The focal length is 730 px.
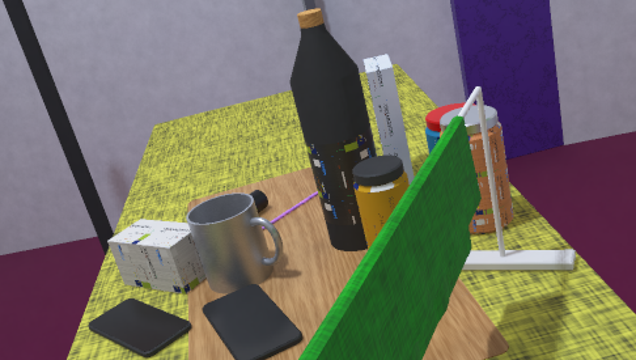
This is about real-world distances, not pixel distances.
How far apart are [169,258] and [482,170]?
41.6cm

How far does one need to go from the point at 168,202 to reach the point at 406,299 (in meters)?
0.86

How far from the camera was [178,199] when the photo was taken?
51.69 inches

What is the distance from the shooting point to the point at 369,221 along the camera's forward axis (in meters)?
0.85

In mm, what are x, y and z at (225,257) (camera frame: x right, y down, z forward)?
(-116, 98, 927)

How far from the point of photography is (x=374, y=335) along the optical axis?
46.5 centimetres

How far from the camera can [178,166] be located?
1.49m

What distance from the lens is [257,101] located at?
5.957 ft

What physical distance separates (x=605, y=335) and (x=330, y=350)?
39.8cm

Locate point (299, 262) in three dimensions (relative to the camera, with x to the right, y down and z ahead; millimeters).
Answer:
(-26, 111, 982)

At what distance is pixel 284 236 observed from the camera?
1068 mm

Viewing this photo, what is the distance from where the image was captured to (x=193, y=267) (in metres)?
0.98

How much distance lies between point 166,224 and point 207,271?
0.11 meters

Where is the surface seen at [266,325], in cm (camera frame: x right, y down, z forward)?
(-6.0, 16.7, 84.1)

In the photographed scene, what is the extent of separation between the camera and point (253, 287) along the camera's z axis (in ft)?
3.06

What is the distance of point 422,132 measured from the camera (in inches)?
52.68
